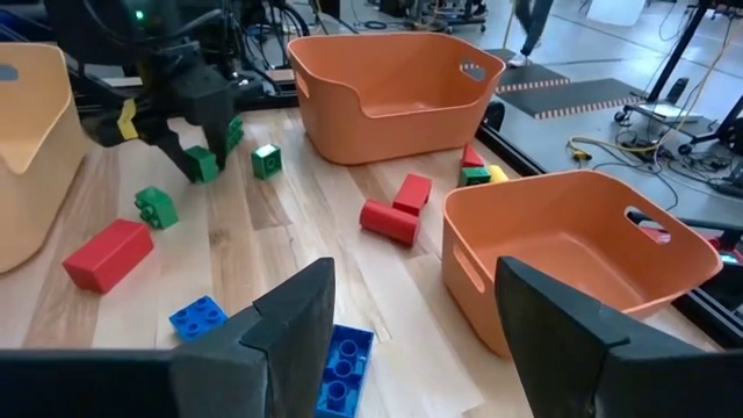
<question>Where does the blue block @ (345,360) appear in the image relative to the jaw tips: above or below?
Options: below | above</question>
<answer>below</answer>
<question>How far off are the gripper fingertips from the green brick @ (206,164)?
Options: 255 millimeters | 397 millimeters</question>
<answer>397 millimeters</answer>
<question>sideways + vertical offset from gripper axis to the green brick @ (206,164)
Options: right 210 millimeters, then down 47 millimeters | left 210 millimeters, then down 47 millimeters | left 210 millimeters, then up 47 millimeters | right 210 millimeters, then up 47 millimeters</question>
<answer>left 210 millimeters, then down 47 millimeters</answer>
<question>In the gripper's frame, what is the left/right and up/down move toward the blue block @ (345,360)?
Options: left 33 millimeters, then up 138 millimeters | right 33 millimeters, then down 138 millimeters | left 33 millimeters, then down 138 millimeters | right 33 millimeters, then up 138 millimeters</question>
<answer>left 33 millimeters, then down 138 millimeters</answer>
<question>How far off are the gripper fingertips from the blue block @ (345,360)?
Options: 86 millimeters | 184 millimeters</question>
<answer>184 millimeters</answer>
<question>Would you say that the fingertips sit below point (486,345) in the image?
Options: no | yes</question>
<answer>no</answer>
